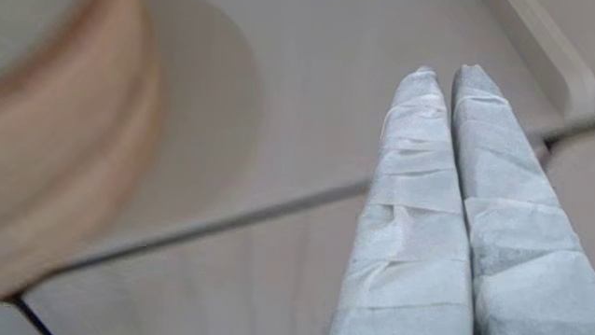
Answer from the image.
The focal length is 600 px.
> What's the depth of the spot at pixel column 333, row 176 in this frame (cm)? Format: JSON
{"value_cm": 43.8}
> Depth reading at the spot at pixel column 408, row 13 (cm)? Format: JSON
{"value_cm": 52.2}
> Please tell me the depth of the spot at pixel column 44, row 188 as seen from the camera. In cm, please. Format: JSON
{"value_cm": 33.8}
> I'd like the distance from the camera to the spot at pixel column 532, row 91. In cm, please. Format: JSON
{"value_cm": 48.1}
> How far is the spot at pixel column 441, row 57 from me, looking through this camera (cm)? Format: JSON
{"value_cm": 49.6}
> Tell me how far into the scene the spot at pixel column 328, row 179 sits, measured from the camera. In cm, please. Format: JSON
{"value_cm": 43.7}
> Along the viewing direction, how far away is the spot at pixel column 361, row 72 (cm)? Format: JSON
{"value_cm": 48.5}
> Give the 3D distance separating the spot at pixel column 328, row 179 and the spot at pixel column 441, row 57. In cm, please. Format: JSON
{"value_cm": 15.4}
